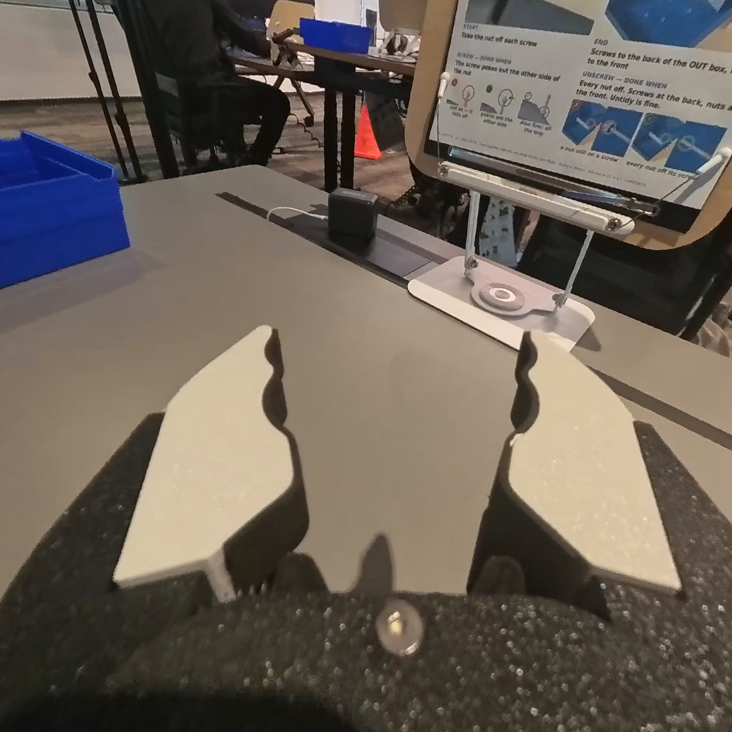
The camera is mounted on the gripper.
Q: From pixel (323, 177), how far is pixel (461, 271)? Report lengths in centimetres. Leave out the unit.
A: 296.9
Q: Camera-wise, pixel (183, 373) or pixel (219, 477), which is closer?
A: pixel (219, 477)
Q: What distance is pixel (14, 110) from the camera at? Report lengths in centimetres. Leave out the unit.
A: 387.9
Q: Depth reading at pixel (481, 188)? Report lengths in centimetres. Leave out the unit.
A: 41.4
